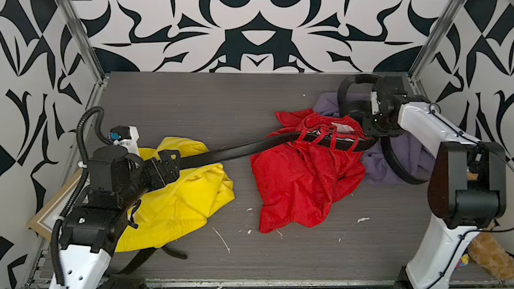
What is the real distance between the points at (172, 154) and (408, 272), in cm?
53.3
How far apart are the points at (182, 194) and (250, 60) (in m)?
0.586
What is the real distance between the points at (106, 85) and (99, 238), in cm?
81.6
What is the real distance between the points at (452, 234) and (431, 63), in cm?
80.1
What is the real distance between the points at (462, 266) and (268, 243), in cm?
46.6
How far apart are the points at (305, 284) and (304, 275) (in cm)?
2.9
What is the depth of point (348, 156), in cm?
90.7
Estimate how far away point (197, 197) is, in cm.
84.5
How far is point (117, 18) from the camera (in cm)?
108.0
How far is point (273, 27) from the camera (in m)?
1.119
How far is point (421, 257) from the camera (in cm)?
63.5
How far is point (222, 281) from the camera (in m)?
0.813
